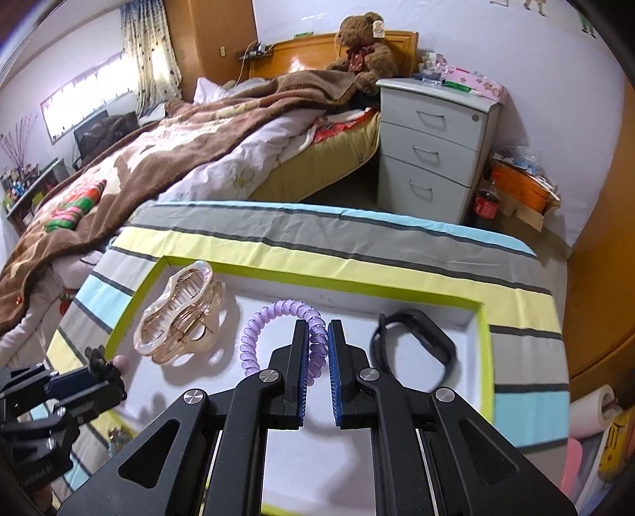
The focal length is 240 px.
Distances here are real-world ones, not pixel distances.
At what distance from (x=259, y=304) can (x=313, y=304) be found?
44 mm

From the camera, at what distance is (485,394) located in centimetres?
10.4

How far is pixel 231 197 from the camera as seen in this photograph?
52.7cm

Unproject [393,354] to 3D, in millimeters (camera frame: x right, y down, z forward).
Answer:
(54, 61, 157)

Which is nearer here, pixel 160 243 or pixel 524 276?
pixel 524 276

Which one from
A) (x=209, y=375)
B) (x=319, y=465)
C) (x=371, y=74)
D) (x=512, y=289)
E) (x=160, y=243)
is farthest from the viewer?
(x=371, y=74)

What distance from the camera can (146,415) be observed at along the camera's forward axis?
0.13m

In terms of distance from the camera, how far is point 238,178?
0.53m

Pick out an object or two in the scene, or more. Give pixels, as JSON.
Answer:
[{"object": "black band", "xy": [413, 345]}]

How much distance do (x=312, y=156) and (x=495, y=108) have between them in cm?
69.5

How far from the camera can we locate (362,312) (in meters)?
0.18

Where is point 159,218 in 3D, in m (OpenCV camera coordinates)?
(-0.232, -0.072, 0.305)

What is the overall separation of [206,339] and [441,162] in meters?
0.85

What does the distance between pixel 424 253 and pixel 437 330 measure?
0.09 metres

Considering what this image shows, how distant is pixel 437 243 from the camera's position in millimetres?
222

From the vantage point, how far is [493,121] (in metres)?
0.58

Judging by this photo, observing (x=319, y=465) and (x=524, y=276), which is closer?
(x=319, y=465)

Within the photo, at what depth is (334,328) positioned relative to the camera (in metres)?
0.11
